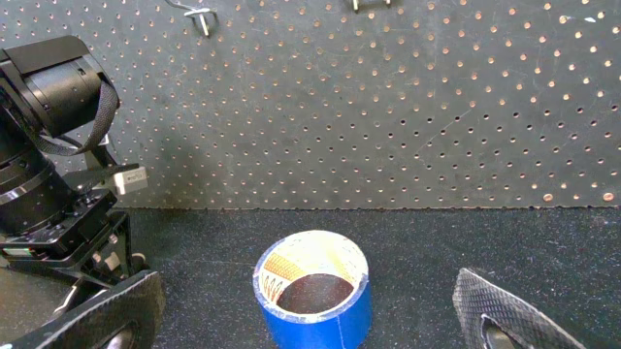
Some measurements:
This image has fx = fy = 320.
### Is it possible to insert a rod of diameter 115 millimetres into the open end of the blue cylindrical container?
No.

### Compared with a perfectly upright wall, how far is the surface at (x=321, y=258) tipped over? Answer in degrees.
9 deg.

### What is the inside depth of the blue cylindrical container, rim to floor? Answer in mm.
56 millimetres.

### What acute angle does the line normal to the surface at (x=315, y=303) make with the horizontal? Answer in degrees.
90 deg.

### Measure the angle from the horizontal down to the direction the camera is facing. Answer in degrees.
29 deg.

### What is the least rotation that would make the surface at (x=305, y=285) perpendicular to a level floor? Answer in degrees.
88 deg.

